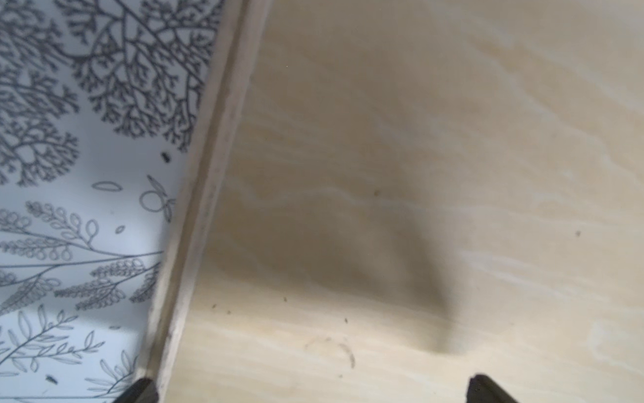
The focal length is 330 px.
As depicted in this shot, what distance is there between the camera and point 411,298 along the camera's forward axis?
0.10m

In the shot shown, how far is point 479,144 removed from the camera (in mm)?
79

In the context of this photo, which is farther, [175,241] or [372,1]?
[175,241]

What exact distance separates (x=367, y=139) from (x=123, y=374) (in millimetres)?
111

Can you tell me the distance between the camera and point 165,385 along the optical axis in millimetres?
98

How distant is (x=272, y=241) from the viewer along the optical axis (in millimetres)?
83

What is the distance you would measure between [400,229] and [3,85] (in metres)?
0.10

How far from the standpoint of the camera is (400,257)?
89 millimetres

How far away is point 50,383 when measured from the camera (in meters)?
0.11

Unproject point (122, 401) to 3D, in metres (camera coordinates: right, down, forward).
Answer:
(-0.051, 0.048, 0.082)

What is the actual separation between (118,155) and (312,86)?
0.163ft

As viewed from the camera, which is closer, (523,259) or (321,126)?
(321,126)

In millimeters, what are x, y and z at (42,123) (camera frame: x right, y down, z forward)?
(-64, -17, 73)

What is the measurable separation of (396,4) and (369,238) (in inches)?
1.94

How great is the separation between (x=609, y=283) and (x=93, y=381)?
0.555 feet

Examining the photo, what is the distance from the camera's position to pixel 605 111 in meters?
0.08

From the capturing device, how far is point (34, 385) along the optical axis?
0.11 meters

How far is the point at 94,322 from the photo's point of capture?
0.10 m

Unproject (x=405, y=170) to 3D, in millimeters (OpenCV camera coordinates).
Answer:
(20, -7, 79)

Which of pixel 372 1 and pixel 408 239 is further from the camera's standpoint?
pixel 408 239

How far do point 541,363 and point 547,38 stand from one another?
9.8 cm
